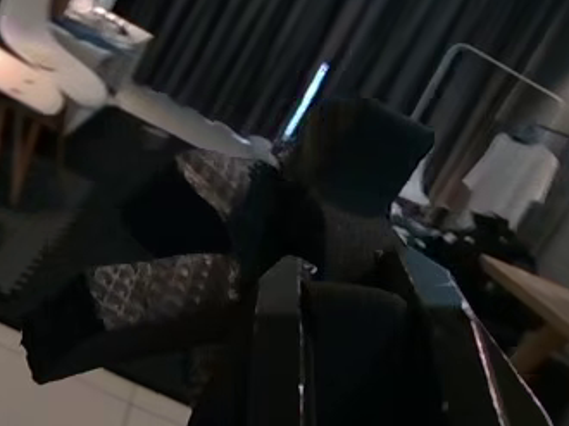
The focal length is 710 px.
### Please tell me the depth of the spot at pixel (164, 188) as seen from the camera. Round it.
About 5 inches

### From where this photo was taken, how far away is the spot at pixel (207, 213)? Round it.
About 5 inches

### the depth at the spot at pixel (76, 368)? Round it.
About 5 inches

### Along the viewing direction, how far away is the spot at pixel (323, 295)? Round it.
About 3 inches

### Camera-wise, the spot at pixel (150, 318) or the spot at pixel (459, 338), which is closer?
The spot at pixel (459, 338)

